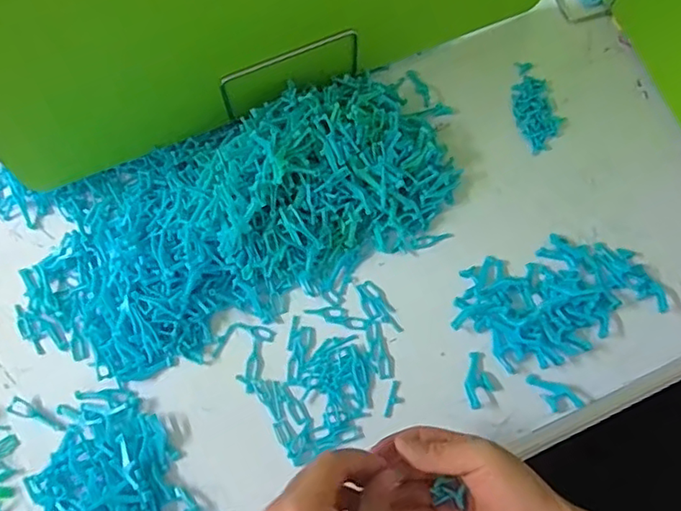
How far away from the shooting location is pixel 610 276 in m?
0.554

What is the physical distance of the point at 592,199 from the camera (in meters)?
0.593

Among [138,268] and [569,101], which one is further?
[569,101]

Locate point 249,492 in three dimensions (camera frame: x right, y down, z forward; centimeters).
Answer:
(-7.8, 20.4, 49.6)

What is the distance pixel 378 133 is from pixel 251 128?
12.3 centimetres

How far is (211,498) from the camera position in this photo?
49.4 cm

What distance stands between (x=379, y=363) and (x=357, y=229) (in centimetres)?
13.1

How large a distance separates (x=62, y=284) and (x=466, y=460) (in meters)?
0.408

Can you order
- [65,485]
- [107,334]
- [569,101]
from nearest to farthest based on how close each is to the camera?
[65,485] → [107,334] → [569,101]

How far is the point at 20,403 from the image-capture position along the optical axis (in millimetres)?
518

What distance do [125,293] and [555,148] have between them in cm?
46.0

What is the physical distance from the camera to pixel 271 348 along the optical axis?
539 mm

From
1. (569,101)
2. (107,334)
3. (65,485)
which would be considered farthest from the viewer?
(569,101)

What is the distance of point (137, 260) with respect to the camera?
546 mm

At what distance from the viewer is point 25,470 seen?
0.502 m

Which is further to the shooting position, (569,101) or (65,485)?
(569,101)

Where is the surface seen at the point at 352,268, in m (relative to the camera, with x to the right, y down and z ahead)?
(0.012, 0.013, 0.568)

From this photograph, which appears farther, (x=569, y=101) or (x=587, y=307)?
(x=569, y=101)

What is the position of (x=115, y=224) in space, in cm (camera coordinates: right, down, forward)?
(-22.2, -3.0, 57.0)

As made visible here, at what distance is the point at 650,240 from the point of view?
1.874 ft

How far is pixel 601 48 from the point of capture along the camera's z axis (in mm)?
664

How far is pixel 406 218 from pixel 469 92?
0.594 feet

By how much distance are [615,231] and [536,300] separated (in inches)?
4.46
